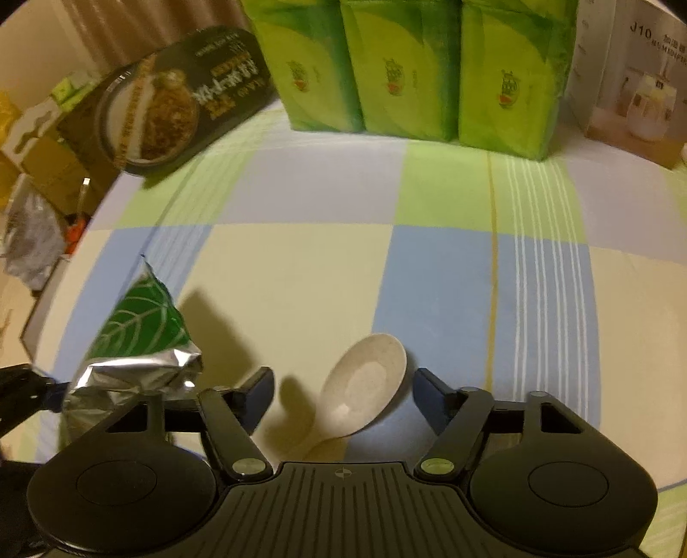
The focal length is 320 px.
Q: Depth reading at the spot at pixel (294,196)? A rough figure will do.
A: 241 mm
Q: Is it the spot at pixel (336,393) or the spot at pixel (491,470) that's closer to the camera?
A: The spot at pixel (491,470)
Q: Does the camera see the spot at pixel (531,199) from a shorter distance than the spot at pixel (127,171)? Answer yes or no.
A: Yes
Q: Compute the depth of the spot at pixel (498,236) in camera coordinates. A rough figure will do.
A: 193 mm
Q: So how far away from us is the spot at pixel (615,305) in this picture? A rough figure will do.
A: 154 mm
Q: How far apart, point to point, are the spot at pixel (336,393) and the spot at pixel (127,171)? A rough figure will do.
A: 302 mm
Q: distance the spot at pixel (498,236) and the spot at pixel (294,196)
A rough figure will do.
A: 154 mm
